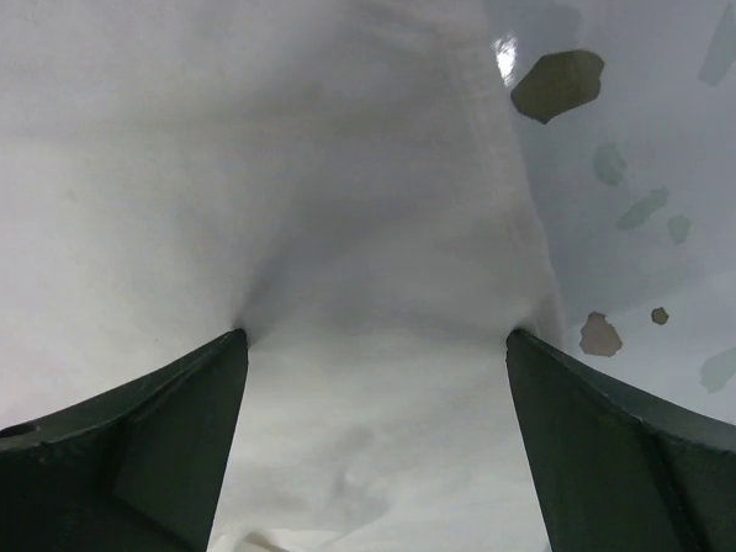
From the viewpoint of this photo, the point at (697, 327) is 142mm away.
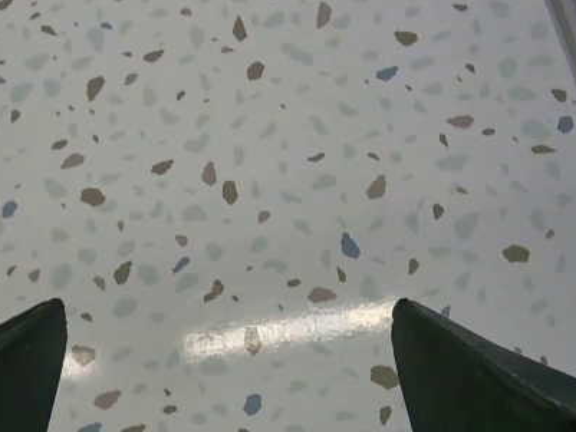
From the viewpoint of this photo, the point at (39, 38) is 502mm away.
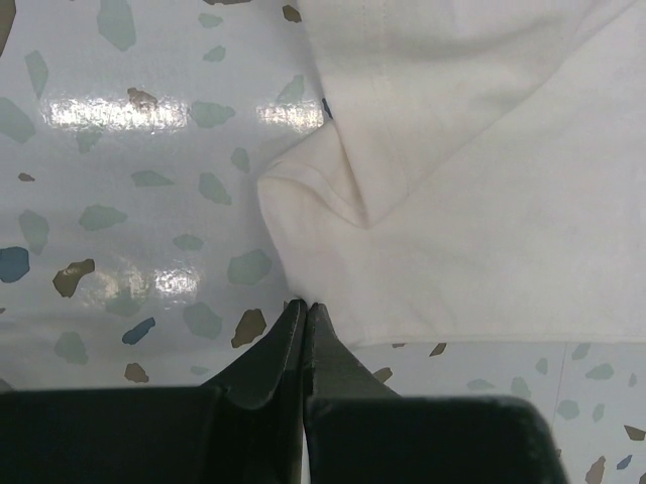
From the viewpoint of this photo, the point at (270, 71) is 152mm away.
